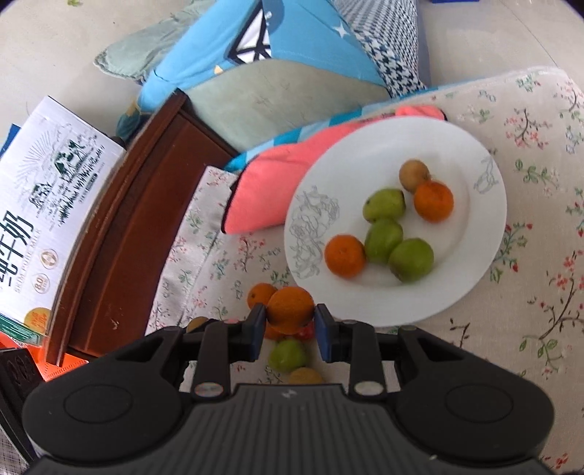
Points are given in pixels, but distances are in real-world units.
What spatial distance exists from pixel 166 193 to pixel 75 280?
0.205m

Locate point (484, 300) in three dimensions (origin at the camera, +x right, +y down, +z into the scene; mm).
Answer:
(134, 37, 147)

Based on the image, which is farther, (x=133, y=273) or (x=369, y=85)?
(x=133, y=273)

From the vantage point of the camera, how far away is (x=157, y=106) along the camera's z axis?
0.458 m

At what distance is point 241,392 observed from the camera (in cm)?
5.5

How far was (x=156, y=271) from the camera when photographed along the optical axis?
1.309 feet

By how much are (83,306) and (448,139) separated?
488 mm

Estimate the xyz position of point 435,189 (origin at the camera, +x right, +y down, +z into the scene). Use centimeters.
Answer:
(10.7, -4.1, 17.3)

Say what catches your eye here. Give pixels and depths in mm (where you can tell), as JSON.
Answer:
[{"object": "milk carton box", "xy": [47, 190]}, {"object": "kiwi", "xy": [413, 175], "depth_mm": 195}, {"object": "white plate", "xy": [475, 172], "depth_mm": 175}, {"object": "orange", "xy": [291, 305], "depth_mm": 134}, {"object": "green fruit", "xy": [287, 354], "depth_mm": 204}]

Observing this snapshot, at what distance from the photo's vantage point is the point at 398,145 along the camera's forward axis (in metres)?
0.240

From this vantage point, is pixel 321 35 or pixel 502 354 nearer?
pixel 502 354

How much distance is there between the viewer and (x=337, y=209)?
258 millimetres

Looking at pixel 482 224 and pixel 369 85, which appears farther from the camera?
pixel 369 85

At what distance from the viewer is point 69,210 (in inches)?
12.87

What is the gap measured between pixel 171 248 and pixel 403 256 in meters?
0.352

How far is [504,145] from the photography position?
17.6 centimetres

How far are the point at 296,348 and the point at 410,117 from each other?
24.0 centimetres

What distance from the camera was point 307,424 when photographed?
4.6 cm
